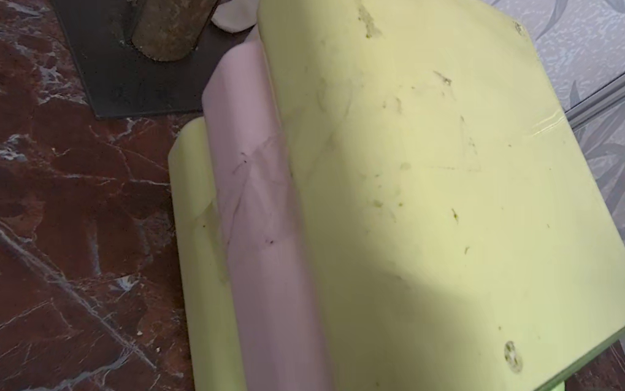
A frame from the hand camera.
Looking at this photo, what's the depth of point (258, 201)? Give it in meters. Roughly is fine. Around 0.21 m.
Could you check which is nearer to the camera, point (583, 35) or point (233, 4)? Point (233, 4) is closer to the camera.
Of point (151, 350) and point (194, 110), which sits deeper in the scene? Point (194, 110).
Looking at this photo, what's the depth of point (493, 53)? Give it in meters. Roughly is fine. 0.22 m, roughly.
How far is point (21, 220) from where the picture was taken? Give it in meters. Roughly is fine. About 0.29 m.
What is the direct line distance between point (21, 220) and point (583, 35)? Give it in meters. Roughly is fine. It comes to 0.79 m.
